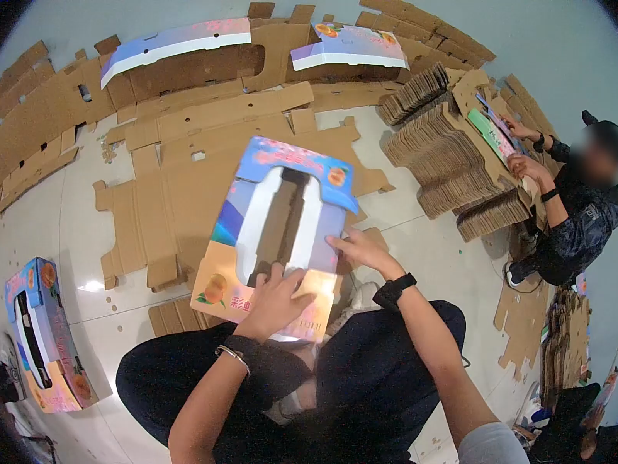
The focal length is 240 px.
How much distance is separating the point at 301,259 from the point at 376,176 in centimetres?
38.7

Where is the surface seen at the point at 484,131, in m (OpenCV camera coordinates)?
(0.600, -0.341, 0.590)

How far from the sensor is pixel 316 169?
509 millimetres

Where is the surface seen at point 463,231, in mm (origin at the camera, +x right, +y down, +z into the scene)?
(554, 1, 719)

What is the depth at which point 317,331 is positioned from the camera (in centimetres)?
40.2

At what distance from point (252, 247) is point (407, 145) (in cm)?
57.1

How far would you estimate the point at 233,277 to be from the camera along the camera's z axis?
0.39 m

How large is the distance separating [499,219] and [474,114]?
0.37 m

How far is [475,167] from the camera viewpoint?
532 millimetres

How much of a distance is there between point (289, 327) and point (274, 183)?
11.30 inches

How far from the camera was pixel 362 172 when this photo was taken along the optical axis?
0.68m

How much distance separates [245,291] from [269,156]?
29.0 centimetres

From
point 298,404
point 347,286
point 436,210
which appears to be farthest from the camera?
point 436,210

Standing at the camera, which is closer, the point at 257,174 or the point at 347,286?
the point at 257,174

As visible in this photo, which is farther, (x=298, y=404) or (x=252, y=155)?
(x=252, y=155)

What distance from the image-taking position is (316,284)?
0.42m

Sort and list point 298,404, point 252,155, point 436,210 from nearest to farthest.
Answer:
1. point 298,404
2. point 252,155
3. point 436,210

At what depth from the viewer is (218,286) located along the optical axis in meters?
0.38

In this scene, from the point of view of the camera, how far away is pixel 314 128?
0.68 metres

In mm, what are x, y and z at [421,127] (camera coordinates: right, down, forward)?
(333, -311, 599)

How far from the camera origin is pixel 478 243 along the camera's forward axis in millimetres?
746

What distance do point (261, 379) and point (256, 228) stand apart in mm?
291

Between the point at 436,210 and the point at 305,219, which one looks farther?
the point at 436,210
